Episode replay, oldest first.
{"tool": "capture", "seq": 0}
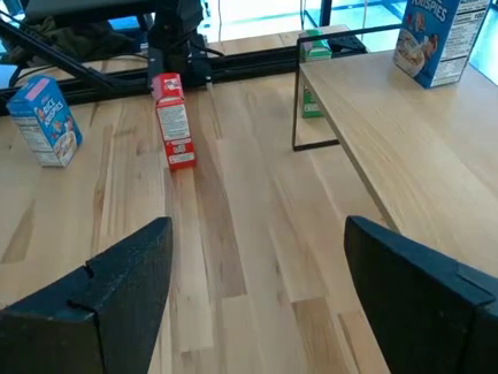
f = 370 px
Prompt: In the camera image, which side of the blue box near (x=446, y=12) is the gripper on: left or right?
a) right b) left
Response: b

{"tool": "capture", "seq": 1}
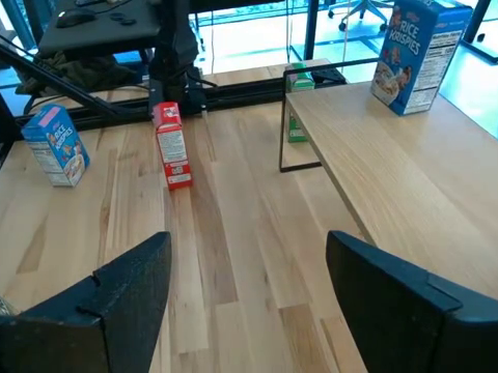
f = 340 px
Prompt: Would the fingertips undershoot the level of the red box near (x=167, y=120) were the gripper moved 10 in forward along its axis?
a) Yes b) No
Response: a

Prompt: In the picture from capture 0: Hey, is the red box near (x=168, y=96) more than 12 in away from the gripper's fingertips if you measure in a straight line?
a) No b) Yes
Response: b

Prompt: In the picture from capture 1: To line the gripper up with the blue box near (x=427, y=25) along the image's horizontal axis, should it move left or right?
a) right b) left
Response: a

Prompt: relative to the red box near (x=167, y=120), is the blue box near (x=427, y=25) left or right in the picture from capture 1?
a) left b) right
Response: b

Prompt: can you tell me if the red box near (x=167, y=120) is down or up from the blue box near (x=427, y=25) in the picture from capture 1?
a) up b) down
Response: b

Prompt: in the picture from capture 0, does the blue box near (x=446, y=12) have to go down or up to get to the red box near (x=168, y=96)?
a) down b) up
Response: a

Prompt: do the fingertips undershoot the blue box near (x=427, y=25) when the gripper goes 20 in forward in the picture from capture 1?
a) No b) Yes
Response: a

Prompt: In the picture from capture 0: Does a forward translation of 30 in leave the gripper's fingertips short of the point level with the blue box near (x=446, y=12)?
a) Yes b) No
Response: b

